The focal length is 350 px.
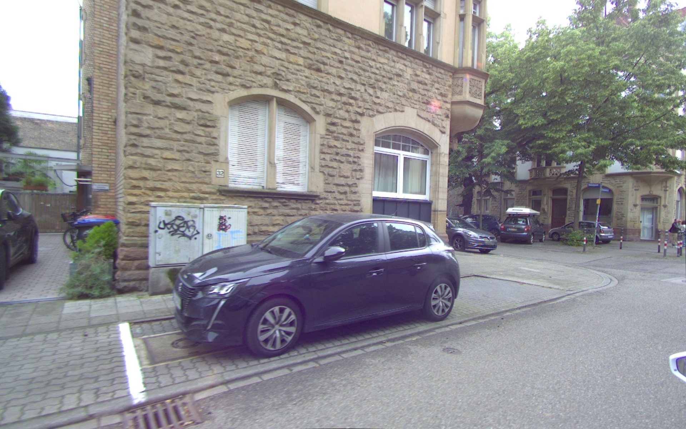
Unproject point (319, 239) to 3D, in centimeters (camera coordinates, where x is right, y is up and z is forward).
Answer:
(-30, -25, 412)

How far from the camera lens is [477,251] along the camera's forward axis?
42.8ft

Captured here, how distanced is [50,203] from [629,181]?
33420 millimetres

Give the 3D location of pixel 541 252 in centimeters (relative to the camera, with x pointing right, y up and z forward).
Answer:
(798, -137, 1433)

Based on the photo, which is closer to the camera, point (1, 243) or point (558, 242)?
point (1, 243)

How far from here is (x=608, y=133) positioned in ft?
60.5

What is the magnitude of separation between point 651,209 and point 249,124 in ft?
94.9

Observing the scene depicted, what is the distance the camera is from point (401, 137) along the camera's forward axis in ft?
32.9

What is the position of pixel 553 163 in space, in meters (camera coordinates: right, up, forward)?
(16.89, 4.15, 28.61)

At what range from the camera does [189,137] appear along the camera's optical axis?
6108mm

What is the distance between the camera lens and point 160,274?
5.58 m

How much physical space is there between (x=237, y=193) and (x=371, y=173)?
3.89 meters

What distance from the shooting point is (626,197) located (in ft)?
80.4

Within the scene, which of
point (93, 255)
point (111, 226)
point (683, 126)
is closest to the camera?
point (93, 255)

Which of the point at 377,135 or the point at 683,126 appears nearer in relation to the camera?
the point at 377,135

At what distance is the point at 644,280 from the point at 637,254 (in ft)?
21.2

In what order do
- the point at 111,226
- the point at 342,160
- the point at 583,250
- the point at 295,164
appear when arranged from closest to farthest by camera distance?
the point at 111,226, the point at 295,164, the point at 342,160, the point at 583,250

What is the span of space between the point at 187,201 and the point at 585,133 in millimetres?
18687

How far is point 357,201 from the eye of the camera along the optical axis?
834 cm

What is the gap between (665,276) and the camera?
9056 mm

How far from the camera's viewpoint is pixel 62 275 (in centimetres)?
561

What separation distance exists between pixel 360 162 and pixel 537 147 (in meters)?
14.2

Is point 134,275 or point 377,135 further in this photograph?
point 377,135
